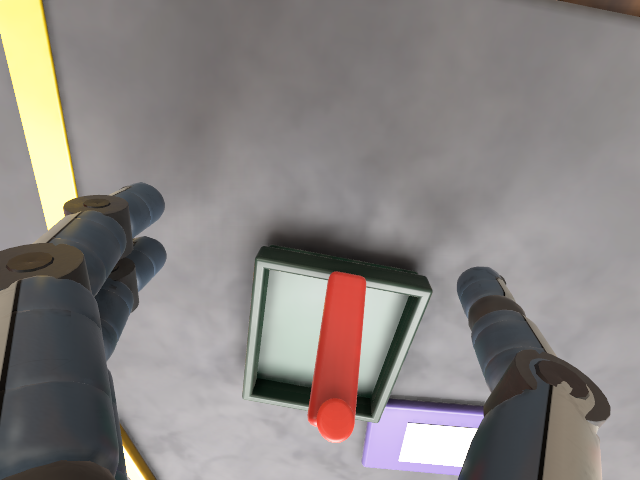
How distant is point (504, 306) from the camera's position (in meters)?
0.10

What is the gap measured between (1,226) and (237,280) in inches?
5.21

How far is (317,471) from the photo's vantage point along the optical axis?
0.826 ft

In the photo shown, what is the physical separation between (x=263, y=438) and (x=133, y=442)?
4.35 inches

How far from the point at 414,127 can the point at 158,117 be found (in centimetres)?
11.4

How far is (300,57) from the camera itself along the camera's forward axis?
12.5 cm

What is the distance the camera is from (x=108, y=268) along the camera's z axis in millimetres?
80

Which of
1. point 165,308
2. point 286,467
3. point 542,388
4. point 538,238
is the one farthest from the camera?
point 286,467

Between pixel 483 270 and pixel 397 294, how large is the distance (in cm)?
5.0

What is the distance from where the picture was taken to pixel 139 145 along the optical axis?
5.69 inches

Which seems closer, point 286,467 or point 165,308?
point 165,308

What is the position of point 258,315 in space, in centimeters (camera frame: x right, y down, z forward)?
(-3.2, 3.9, 15.8)

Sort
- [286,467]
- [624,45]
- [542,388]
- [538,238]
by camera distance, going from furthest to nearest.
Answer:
[286,467]
[538,238]
[624,45]
[542,388]

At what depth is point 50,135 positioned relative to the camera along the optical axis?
0.14 metres

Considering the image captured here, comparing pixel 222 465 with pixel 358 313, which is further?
pixel 222 465

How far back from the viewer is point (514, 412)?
65 mm

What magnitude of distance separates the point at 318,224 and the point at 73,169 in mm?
124

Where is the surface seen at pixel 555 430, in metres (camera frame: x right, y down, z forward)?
(0.046, 0.037, 0.060)

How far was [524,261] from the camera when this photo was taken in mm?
157

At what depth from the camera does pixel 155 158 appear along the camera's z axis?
14.7 cm

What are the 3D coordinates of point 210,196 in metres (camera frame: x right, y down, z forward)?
(-0.055, -0.022, 0.153)

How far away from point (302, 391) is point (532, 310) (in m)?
0.14

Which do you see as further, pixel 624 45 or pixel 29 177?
pixel 29 177
